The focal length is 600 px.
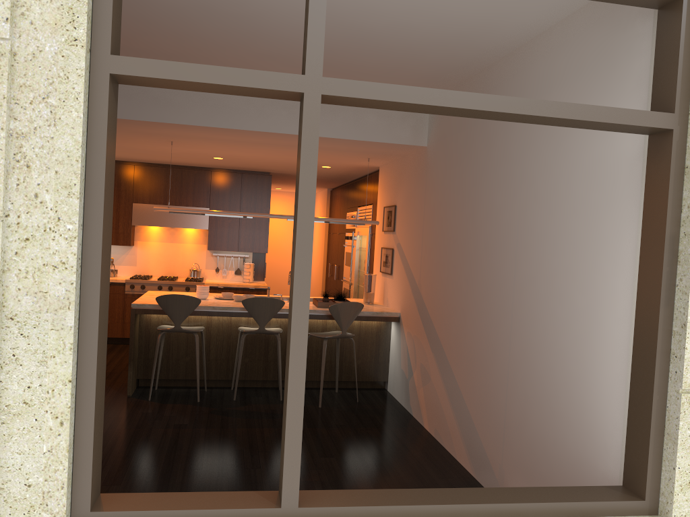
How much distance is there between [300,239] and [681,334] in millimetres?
1591

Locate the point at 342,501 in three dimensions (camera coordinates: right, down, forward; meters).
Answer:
(-0.01, 0.94, 2.31)

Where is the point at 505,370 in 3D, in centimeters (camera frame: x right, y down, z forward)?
(105, 74, 392)

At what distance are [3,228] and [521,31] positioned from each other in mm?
3077

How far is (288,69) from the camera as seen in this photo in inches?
190

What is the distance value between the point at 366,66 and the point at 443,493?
128 inches

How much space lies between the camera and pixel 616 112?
2.39 metres

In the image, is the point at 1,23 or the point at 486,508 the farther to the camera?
the point at 486,508

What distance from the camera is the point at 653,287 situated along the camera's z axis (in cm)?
250

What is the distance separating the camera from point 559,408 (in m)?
3.27

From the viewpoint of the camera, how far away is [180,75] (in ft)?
6.89

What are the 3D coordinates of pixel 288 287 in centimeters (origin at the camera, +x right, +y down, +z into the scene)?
(-122, 63, 1293)

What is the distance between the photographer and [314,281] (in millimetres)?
12444

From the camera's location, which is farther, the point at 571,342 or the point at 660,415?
the point at 571,342

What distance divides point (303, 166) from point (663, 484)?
1.97 meters

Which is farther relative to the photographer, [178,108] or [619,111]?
[178,108]

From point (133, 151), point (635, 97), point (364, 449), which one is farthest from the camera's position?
point (133, 151)

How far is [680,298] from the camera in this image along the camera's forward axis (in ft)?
7.99

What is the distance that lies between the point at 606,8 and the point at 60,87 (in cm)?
260

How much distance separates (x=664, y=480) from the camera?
2477 millimetres

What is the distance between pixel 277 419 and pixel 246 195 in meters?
4.34

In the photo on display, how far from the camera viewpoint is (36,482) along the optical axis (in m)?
2.03

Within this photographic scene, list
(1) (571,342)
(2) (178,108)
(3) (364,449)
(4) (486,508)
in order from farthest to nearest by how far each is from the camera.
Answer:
(2) (178,108) > (3) (364,449) > (1) (571,342) > (4) (486,508)
